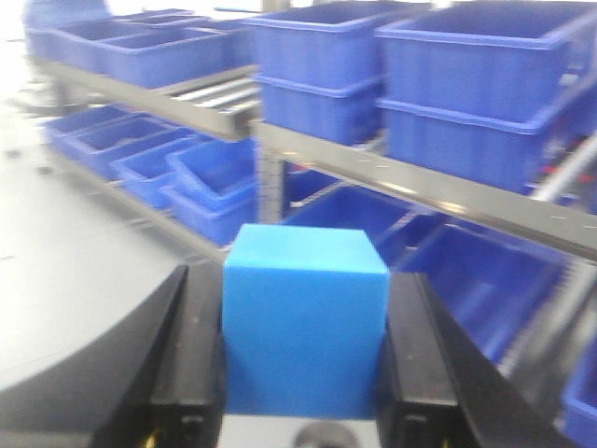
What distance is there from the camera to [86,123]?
10.182 ft

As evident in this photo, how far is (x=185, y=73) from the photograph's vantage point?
6.551 feet

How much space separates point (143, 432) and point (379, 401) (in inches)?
1.78

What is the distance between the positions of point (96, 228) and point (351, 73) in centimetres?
221.3

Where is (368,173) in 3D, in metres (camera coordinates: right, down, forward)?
(0.202, -0.075, 1.173)

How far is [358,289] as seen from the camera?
3.57 inches

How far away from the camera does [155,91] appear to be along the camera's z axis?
190.3 cm

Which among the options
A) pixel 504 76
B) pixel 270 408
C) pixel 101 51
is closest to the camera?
pixel 270 408

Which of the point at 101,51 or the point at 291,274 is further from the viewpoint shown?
the point at 101,51

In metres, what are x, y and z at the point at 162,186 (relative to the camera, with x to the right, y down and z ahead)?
(-0.602, -0.078, 2.194)

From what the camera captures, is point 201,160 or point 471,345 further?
point 201,160

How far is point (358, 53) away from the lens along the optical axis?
3.471ft

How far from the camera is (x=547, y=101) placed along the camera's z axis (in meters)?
0.928

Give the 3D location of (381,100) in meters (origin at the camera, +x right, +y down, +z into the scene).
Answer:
(0.228, -0.252, 1.138)

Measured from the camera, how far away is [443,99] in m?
0.952

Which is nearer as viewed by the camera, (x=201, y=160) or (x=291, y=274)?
(x=291, y=274)

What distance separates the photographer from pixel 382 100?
113.8cm

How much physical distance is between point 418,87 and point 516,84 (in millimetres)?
194

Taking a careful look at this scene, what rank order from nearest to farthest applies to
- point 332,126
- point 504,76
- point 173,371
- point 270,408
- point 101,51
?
point 173,371 → point 270,408 → point 504,76 → point 332,126 → point 101,51

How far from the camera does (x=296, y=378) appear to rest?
0.326 feet

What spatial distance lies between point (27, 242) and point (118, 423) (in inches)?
120.51

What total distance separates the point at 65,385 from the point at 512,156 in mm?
967

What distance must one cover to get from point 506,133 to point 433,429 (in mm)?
914
